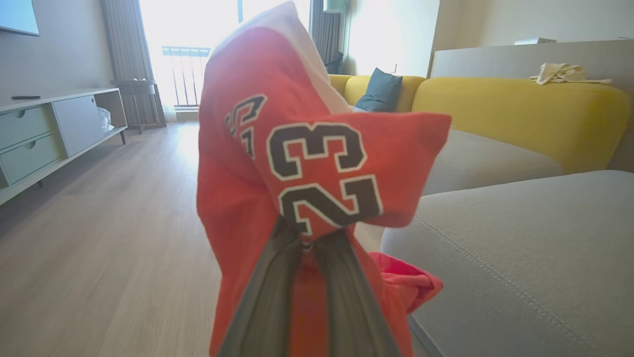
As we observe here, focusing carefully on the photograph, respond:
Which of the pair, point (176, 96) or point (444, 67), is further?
point (176, 96)

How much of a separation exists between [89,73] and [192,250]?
2263 mm

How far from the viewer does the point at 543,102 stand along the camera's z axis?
1.05m

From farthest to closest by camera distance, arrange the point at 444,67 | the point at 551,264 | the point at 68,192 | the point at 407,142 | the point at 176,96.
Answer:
1. the point at 176,96
2. the point at 444,67
3. the point at 68,192
4. the point at 551,264
5. the point at 407,142

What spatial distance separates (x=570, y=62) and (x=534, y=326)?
4.687 ft

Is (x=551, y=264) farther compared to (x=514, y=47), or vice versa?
(x=514, y=47)

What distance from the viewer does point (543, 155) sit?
97.2 cm

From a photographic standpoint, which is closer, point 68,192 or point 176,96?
point 68,192

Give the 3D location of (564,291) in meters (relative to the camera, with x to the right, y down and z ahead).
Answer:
(0.365, 0.178, 0.334)

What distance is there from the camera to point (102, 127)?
5.383 ft

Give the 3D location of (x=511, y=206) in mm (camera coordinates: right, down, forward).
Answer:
(444, 81, 538)

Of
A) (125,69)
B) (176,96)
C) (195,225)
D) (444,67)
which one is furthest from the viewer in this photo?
(176,96)

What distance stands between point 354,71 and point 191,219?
2608 mm

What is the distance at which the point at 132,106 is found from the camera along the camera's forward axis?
2.41 meters

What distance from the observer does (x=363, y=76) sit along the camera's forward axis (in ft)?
7.78

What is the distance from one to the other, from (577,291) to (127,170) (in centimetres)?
203.9

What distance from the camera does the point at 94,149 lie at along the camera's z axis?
1.90 meters

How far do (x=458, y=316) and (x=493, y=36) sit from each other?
2066 mm

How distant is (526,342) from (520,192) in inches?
15.68

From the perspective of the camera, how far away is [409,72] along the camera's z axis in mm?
2146

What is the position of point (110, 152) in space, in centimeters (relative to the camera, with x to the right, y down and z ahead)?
(-159.8, -14.2, 185.3)

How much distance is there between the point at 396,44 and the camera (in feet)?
7.47

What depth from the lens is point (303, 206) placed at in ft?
0.26
